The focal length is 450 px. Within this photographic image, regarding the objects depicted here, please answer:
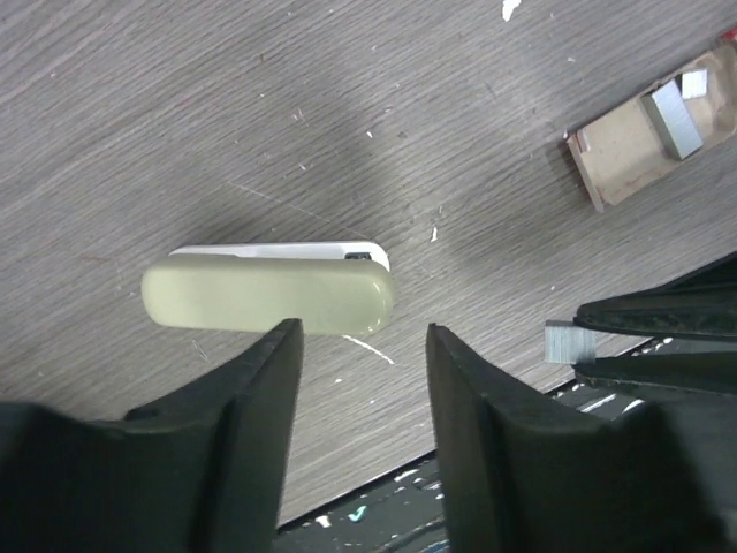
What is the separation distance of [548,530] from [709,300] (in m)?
0.10

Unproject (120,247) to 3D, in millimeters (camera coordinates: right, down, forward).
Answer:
(-119, -15, 215)

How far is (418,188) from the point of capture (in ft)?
0.72

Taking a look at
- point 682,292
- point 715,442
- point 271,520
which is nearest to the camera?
point 715,442

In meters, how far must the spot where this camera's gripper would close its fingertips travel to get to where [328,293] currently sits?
0.03

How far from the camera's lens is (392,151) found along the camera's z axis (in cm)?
21.3

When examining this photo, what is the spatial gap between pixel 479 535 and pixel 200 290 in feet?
0.47

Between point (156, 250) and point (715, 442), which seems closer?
point (715, 442)

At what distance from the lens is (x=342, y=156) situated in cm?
21.2

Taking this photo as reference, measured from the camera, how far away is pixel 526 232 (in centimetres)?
23.0

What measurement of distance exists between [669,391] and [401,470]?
176 mm

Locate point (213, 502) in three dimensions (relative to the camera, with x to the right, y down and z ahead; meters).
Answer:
(-0.021, 0.031, 0.061)

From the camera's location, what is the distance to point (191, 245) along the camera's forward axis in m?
0.22

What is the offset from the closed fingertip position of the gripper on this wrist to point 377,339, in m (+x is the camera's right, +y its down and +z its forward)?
(0.007, 0.015, 0.090)

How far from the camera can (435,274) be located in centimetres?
23.2

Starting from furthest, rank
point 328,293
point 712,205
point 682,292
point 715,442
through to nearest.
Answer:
point 712,205, point 328,293, point 682,292, point 715,442

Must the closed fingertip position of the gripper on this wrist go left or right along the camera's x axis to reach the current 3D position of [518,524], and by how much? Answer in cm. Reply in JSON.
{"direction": "right", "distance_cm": 2.2}

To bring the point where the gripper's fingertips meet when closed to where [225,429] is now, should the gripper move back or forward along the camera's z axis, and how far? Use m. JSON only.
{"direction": "back", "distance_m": 0.087}

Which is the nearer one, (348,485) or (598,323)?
(598,323)

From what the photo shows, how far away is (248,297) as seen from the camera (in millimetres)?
182

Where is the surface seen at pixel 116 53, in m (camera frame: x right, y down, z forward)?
(-0.108, -0.096, 0.192)

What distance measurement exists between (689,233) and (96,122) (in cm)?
29.7

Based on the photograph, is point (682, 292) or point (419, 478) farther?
point (419, 478)

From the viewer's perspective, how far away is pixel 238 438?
0.219 ft

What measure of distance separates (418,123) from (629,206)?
0.386 feet

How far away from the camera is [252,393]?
0.279 ft

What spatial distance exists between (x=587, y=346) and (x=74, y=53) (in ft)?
0.76
